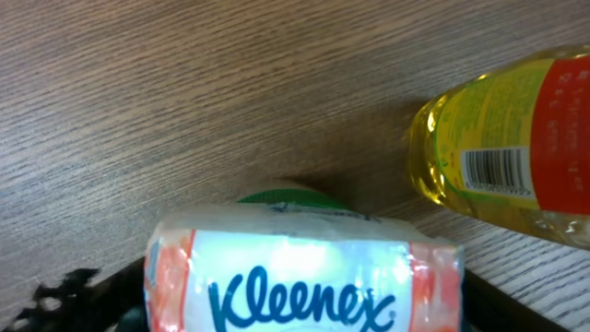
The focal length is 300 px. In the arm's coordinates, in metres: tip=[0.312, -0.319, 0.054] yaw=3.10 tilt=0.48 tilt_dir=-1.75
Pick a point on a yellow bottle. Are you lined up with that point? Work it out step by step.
Yellow bottle: at (501, 130)
Spot straight below the gripper: (292, 273)
Offset right in the picture ≈ 0.068 m
Offset up in the picture ≈ 0.047 m
Picture right, in the arm's axes = (cos(yaw), sin(yaw)) = (cos(3.10), sin(3.10)) = (-0.999, 0.042)
Picture up, in the arm's axes = (-sin(yaw), cos(yaw)) = (-0.042, -0.999)
Move = offset right * picture right + offset up * picture up = 0.068 * (-0.999, 0.042) + 0.047 * (-0.042, -0.999) = (-0.070, -0.044) m
New position = tip + move = (0.312, -0.319) + (-0.070, -0.044) = (0.242, -0.363) m
Length of the move = sqrt((-0.070)^2 + (-0.044)^2) = 0.083 m
Lined up (within 0.02 m)? 0.083 >= 0.02, so no
